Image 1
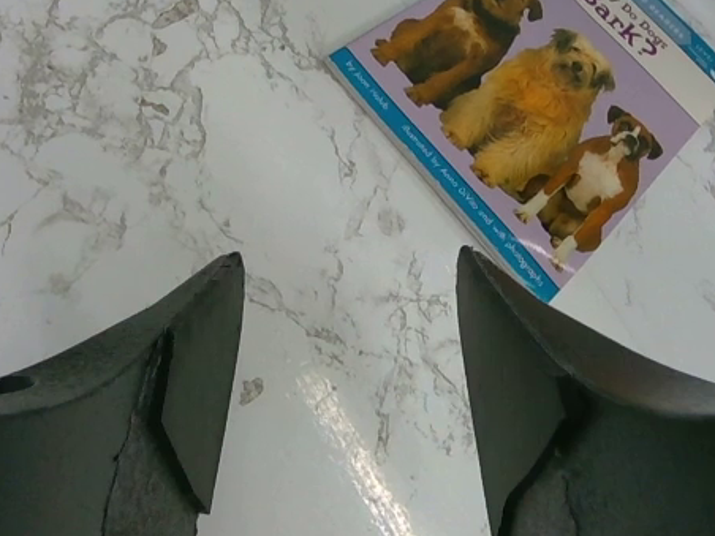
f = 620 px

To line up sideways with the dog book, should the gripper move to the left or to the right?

right

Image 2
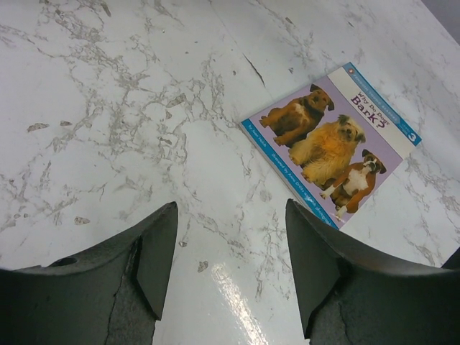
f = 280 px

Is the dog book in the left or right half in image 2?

right

